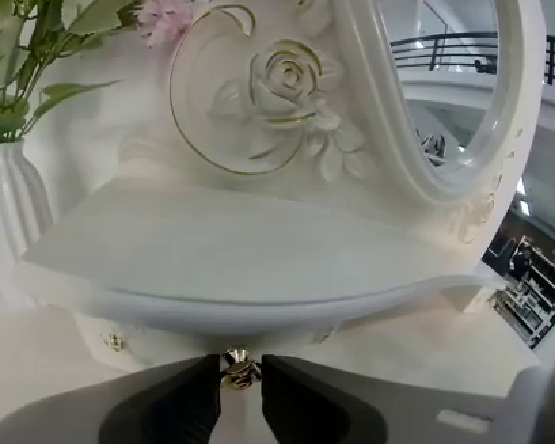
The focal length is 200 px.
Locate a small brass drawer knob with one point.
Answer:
[238,363]

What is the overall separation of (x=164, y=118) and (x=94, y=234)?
4.21 inches

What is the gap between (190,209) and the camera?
0.118 metres

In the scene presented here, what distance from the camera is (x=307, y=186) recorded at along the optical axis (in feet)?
0.681

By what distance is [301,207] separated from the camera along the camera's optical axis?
0.666ft

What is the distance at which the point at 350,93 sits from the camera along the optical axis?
181mm

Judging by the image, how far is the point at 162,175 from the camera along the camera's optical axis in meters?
0.155

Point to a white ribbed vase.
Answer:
(8, 211)

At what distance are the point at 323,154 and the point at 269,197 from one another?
66 millimetres

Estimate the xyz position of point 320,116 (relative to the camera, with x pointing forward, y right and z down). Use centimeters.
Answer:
(18.1, 4.0, -9.4)

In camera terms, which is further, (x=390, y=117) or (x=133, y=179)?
(x=390, y=117)

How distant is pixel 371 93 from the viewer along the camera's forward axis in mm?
176

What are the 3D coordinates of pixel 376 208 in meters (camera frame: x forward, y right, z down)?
(0.259, 0.125, -0.019)

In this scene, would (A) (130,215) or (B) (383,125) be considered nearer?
(A) (130,215)

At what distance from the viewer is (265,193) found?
194 mm

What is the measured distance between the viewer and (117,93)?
0.410 feet

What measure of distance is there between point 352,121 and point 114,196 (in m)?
0.211

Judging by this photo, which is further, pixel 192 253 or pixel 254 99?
pixel 254 99

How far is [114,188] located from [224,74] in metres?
0.113

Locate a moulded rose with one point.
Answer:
[285,78]
